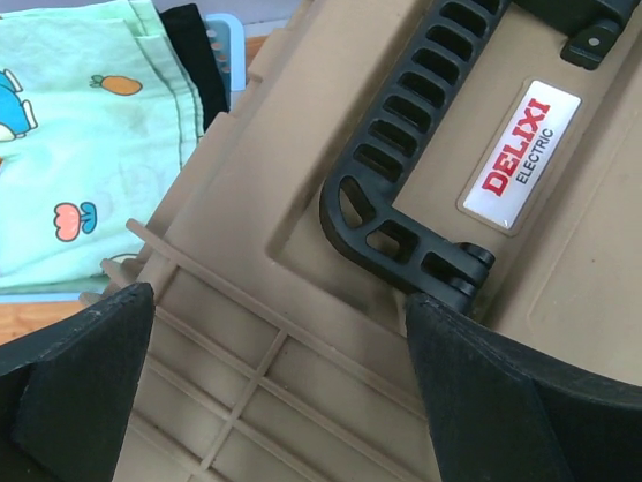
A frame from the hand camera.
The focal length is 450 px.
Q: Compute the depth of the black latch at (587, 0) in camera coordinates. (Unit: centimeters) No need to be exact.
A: 17
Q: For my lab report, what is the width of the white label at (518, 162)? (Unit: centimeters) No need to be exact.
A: 2
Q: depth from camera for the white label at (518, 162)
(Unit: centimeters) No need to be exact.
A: 18
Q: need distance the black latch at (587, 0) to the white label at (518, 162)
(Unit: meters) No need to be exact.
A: 0.07
